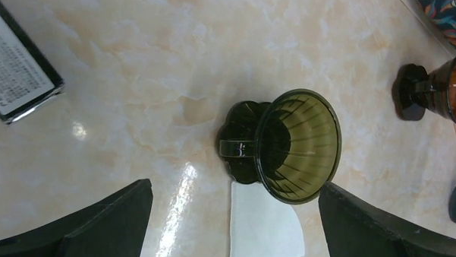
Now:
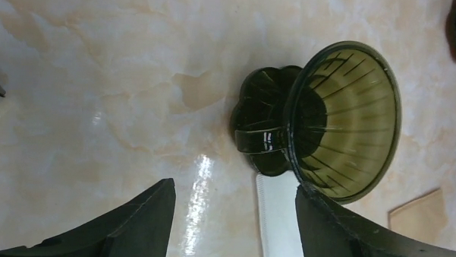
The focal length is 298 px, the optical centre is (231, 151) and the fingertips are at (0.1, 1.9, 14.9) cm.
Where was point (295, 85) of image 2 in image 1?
[265, 113]
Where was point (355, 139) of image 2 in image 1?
[309, 161]
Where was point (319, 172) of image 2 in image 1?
[279, 182]
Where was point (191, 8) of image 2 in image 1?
[199, 51]
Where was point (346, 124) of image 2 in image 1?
[303, 149]
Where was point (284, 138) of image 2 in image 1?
[254, 148]
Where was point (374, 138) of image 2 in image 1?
[322, 162]
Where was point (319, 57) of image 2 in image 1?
[284, 97]
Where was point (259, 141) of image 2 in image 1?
[236, 148]
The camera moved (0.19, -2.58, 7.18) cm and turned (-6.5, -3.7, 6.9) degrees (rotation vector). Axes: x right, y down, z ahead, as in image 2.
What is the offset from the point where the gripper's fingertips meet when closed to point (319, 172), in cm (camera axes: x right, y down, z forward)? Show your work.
Match in image 1: (279, 182)
Lens distortion: small
Without the rotation = (279, 182) rotated by (6.5, 3.7, -6.9) degrees = (300, 141)
Parallax in y = 141 − 172 = -31 px
Pixels from centre = 141 − 151 = -10 px
Depth = (focal length × move down − pixels from centre × move ahead) / parallax = (298 × (-2.58) − (-10) × 7.18) / (-31) = (-768.84 − (-71.8)) / (-31) = -697.04 / (-31) = 22.5 cm
Right of the camera = (x − centre x) × depth / focal length = (319 − 231) × 22.5 / 298 = 6.6 cm
Down from the camera = (y − centre y) × depth / focal length = (172 − 151) × 22.5 / 298 = 1.6 cm
Offset = (right, down, depth) − fingertips = (6.6, 1.6, 22.5) − (0.1, 1.9, 14.9) = (6.5, -0.3, 7.6) cm
If I closed now, would that point be between the fingertips? no
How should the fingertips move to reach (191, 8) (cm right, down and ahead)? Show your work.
Match in image 1: (199, 51)
Lens distortion: small
Without the rotation = (199, 51) rotated by (6.5, 3.7, -6.9) degrees = (203, 16)
Parallax in x = 203 − 191 = 12 px
Pixels from centre = 203 − 231 = -28 px
Depth = (focal length × move right − pixels from centre × move ahead) / parallax = (298 × 0.19 − (-28) × 7.18) / 12 = (56.62 − (-201.04)) / 12 = 257.66 / 12 = 21.5 cm
Right of the camera = (x − centre x) × depth / focal length = (191 − 231) × 21.5 / 298 = -2.9 cm
Down from the camera = (y − centre y) × depth / focal length = (8 − 151) × 21.5 / 298 = -10.3 cm
Offset = (right, down, depth) − fingertips = (-2.9, -10.3, 21.5) − (0.1, 1.9, 14.9) = (-3.0, -12.2, 6.6) cm
If I closed now, would that point be between the fingertips? no
